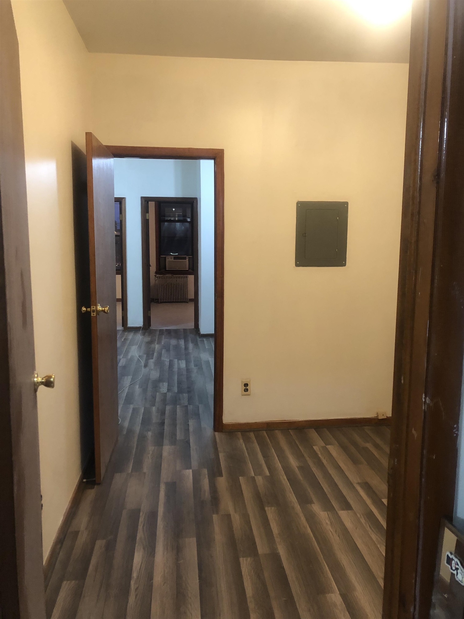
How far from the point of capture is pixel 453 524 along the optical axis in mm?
659

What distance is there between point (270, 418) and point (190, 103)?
234cm

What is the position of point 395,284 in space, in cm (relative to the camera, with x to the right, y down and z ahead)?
(125, -19, 319)

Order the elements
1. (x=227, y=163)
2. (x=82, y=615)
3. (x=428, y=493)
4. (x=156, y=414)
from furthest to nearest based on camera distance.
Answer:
(x=156, y=414), (x=227, y=163), (x=82, y=615), (x=428, y=493)

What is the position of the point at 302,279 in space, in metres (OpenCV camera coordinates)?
(0.52, -0.23, 3.09)

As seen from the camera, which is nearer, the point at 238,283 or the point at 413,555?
the point at 413,555

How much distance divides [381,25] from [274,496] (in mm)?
2715

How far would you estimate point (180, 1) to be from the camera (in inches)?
84.0

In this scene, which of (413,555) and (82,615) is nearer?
(413,555)

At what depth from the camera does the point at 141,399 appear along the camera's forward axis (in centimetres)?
374

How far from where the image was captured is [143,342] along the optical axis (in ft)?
19.0

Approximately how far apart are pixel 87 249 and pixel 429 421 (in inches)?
96.2

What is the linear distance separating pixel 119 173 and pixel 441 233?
20.8ft

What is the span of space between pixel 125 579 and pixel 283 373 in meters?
1.78

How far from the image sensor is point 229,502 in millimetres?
2287

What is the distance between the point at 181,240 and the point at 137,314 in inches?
120

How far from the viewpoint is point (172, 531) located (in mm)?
2051

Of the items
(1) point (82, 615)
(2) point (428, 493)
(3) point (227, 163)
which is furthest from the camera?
(3) point (227, 163)

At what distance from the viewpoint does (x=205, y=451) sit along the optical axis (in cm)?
286

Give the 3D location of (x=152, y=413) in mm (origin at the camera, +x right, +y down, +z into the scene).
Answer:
(-656, 862, 3455)

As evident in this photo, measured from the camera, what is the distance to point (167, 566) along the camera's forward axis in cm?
182

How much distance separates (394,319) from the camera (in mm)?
3238

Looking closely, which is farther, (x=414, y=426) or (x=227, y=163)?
(x=227, y=163)
